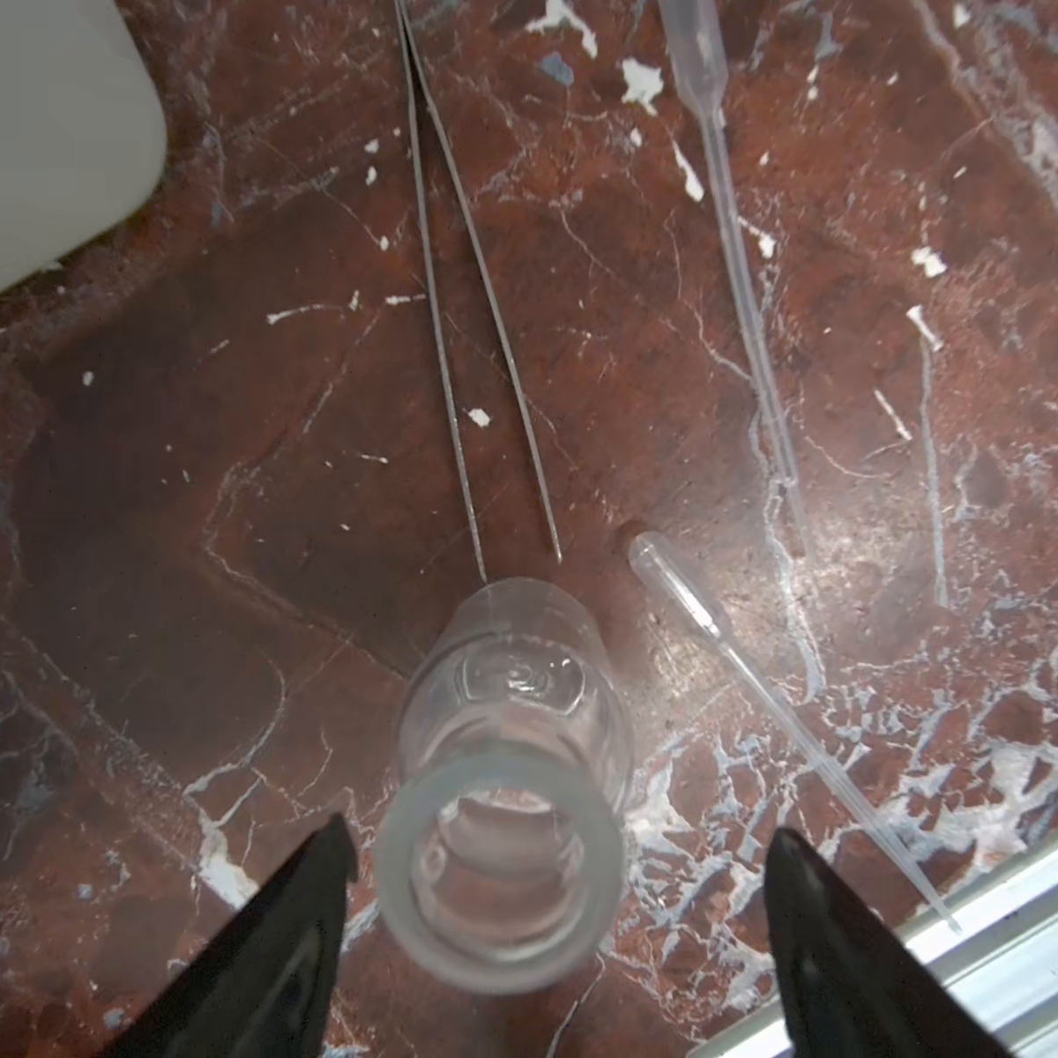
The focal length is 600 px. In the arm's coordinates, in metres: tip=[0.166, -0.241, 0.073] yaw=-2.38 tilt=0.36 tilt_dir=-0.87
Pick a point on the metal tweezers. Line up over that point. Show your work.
Metal tweezers: pixel (495, 315)
Spot straight below the gripper: (548, 870)
Gap right in the picture ≈ -0.011 m
Gap up in the picture ≈ 0.093 m
Picture right, in the arm's axes = (cos(yaw), sin(yaw)) = (cos(-2.38), sin(-2.38)) = (-0.724, -0.690)
Picture up, in the arm's axes = (-sin(yaw), cos(yaw)) = (0.690, -0.724)
Move = gap right · picture right + gap up · picture up = -0.011 · (-0.724, -0.690) + 0.093 · (0.690, -0.724) = (0.072, -0.060) m
Target = tip + move = (0.166, -0.241) + (0.072, -0.060) = (0.238, -0.301) m
Length of the move = √(0.072² + (-0.060)²) = 0.094 m
Already lined up (within 0.02 m)? 0.094 ≥ 0.02, so no
